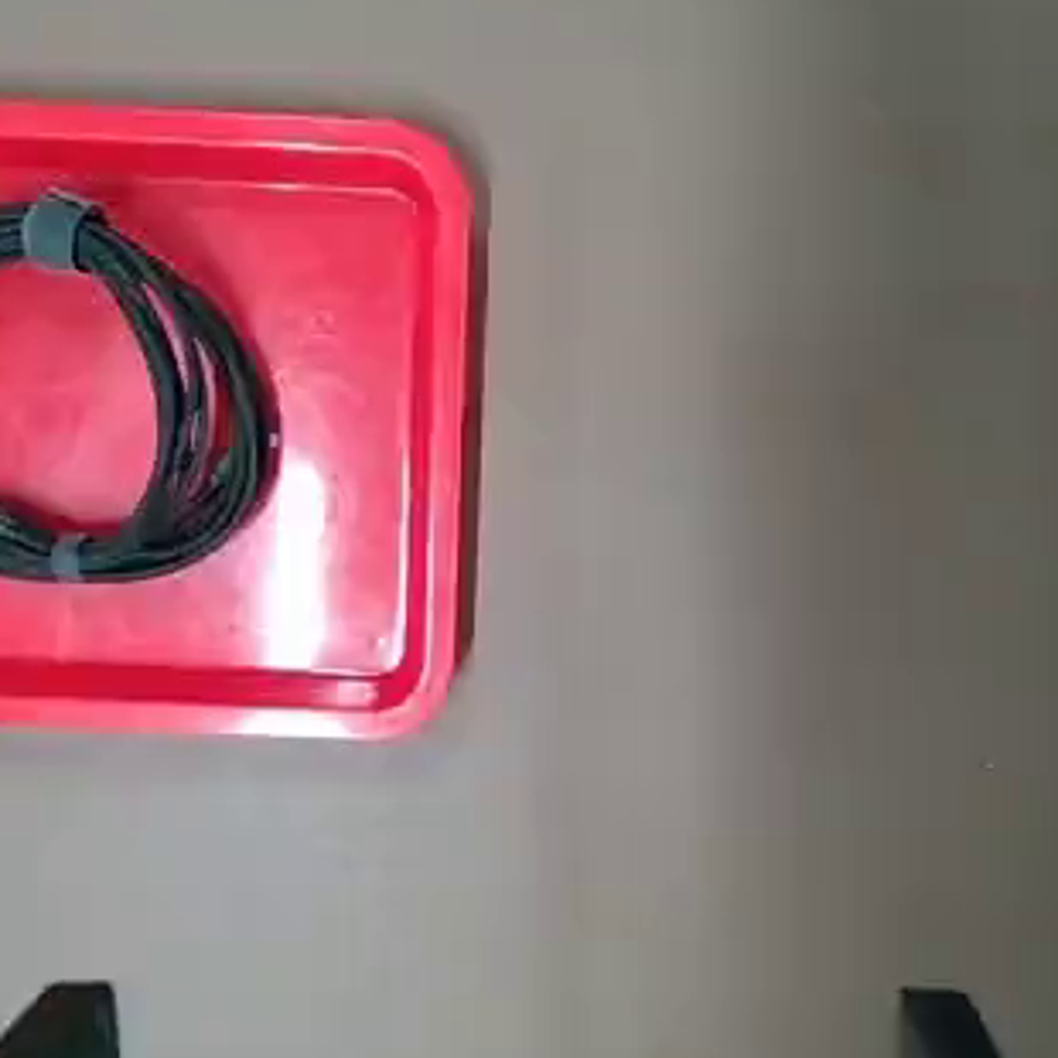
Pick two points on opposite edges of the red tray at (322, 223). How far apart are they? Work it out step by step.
Actual size ~ 26.4 cm
Edge pixels: (50, 722), (76, 109)
Size in pixels = sqrt((76 - 50)**2 + (722 - 109)**2) = 614 px
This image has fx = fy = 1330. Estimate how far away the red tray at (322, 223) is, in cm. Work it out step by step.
Distance from the camera = focal length * actual size / size in pixels = 1330 * 26.4 / 614 = 57.2 cm
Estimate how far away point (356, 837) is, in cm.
62.1
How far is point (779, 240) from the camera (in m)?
0.581
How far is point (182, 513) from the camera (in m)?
0.566
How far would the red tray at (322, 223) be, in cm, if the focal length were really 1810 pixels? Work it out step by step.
Distance from the camera = focal length * actual size / size in pixels = 1810 * 26.4 / 614 = 77.8 cm
